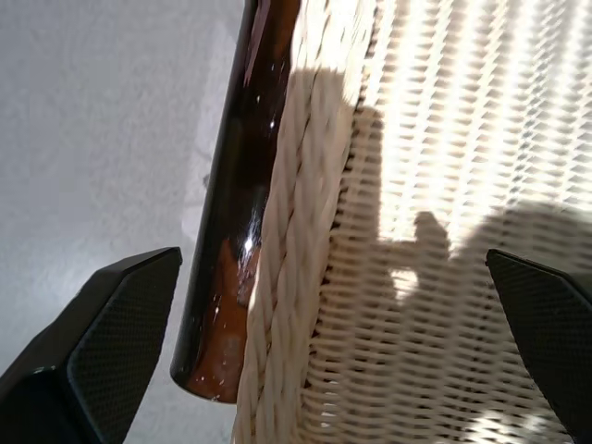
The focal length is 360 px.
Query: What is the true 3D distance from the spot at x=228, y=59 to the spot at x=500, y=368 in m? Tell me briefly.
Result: Close to 0.449 m.
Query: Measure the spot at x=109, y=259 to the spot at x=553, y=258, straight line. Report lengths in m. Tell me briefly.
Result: Close to 0.490 m.
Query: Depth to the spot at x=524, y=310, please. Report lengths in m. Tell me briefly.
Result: Close to 0.093 m.
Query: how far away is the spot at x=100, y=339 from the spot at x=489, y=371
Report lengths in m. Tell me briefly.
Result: About 0.156 m.
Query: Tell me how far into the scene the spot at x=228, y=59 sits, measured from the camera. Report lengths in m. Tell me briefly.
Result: Depth: 0.464 m.
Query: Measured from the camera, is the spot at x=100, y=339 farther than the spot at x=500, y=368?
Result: no
